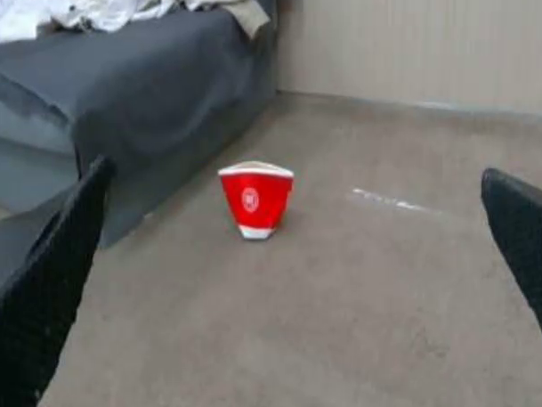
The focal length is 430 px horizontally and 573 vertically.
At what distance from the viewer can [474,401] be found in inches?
21.84

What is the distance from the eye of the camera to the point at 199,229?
917 mm

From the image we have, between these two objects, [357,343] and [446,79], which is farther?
[446,79]

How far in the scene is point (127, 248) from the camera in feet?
2.950

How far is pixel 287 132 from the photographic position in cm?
120.3

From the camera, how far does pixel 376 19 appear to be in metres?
1.197

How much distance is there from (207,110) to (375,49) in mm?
513

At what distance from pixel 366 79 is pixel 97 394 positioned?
956 millimetres

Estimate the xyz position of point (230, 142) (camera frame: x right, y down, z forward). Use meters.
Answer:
(-0.109, -0.123, 1.189)

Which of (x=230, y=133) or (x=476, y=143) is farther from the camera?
(x=230, y=133)

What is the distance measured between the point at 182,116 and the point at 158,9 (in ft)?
0.840

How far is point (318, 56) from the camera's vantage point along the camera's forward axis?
1316mm

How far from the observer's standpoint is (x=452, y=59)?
3.734 feet

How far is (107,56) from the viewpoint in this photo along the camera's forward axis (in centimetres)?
86.0

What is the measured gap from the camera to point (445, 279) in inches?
28.44

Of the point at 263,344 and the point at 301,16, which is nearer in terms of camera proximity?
the point at 263,344

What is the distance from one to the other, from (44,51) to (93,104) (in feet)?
0.839

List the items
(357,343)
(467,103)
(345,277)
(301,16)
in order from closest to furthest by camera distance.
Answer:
1. (357,343)
2. (345,277)
3. (467,103)
4. (301,16)

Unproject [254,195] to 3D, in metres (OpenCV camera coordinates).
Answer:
(-0.031, -0.011, 0.845)

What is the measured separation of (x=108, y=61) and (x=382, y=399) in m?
0.667

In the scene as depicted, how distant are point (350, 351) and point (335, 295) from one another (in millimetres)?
101

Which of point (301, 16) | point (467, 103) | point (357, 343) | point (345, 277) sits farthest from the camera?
point (301, 16)

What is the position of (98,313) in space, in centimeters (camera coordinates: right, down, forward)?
(-30.3, 14.4, 76.3)
